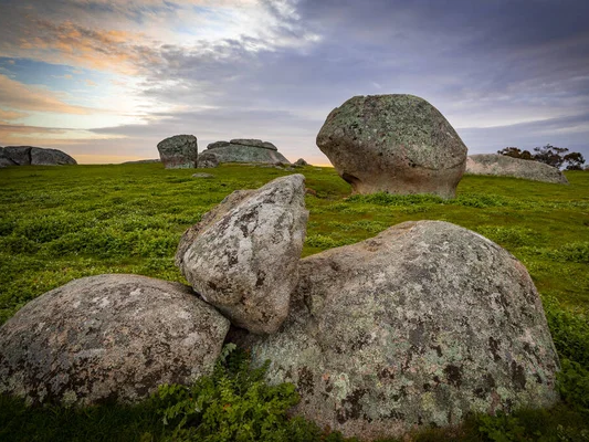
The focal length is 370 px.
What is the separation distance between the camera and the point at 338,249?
27.8 feet

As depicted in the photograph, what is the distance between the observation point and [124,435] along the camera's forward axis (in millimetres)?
4910

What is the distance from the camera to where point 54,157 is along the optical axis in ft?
248

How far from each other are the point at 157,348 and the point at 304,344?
2.34 m

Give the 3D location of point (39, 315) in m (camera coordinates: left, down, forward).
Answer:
(4.20, 1.56, 6.22)

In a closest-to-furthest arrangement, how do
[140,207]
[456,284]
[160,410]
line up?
[160,410] < [456,284] < [140,207]

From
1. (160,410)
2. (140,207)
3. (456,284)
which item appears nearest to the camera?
(160,410)

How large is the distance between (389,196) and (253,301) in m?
19.9

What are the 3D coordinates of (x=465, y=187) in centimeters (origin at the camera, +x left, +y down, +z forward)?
(-1674, -329, 3534)

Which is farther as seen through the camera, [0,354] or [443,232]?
[443,232]

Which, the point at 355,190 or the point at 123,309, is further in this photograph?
the point at 355,190

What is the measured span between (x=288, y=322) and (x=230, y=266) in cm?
158

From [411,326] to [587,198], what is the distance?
33960 millimetres

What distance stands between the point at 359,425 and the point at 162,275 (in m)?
8.45

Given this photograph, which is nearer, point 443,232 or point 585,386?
point 585,386

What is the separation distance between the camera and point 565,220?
778 inches

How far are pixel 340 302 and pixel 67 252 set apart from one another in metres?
12.6

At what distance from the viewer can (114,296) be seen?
249 inches

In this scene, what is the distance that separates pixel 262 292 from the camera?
5830 mm

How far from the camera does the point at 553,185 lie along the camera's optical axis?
129ft

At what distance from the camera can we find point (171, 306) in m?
6.26

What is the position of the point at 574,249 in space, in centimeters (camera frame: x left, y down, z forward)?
(-1078, 109, 1381)

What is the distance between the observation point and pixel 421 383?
546 cm
